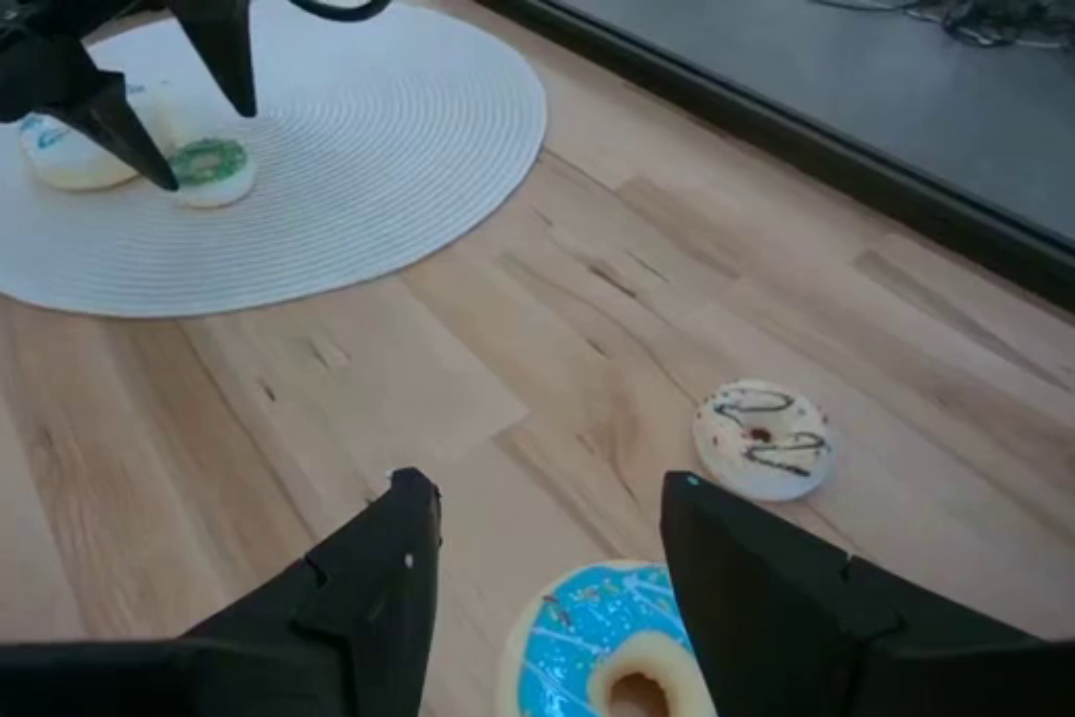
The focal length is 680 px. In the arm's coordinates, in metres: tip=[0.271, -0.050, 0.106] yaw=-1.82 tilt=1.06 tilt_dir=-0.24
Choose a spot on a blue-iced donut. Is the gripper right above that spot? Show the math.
Blue-iced donut: pixel (622, 674)
Going straight down, the gripper lands at: (535, 674)
Offset right in the picture ≈ 0.025 m
Offset up in the picture ≈ 0.002 m
Picture right, in the arm's axes = (cos(yaw), sin(yaw)) = (cos(-1.82), sin(-1.82)) = (-0.247, -0.969)
Picture up, in the arm's axes = (-sin(yaw), cos(yaw)) = (0.969, -0.247)
Move = offset right × picture right + offset up × picture up = 0.025 × (-0.247, -0.969) + 0.002 × (0.969, -0.247) = (-0.004, -0.025) m
Goal = tip + move = (0.271, -0.050) + (-0.004, -0.025) = (0.267, -0.075) m
Distance to move = √((-0.004)² + (-0.025)²) = 0.025 m
Lined up (within 0.02 m)? 0.025 ≥ 0.02, so no
